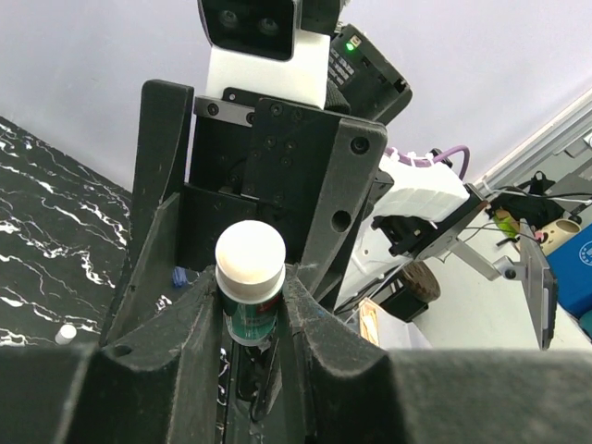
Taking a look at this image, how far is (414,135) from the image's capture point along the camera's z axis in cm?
81.0

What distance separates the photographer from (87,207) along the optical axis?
68.3cm

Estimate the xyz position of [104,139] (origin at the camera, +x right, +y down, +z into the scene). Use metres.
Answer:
(-0.383, -0.166, 0.766)

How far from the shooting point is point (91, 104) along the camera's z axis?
2.383 feet

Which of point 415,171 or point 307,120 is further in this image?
point 415,171

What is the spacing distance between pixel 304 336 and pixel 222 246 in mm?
31

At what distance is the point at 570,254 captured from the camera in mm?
2525

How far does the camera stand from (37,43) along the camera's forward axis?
661mm

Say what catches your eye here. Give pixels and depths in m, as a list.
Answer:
- glue stick (250, 264): 0.099 m

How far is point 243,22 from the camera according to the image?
16.8cm

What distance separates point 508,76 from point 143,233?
78.8 centimetres

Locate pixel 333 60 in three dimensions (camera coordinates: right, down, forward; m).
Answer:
(0.022, -0.096, 0.240)

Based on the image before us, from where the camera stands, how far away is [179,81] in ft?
2.34

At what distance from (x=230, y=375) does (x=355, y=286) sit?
255 millimetres

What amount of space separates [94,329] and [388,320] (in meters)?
0.81

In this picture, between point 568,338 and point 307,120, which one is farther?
point 568,338

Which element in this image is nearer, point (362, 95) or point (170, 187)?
point (170, 187)

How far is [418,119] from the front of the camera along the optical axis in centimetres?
79.2
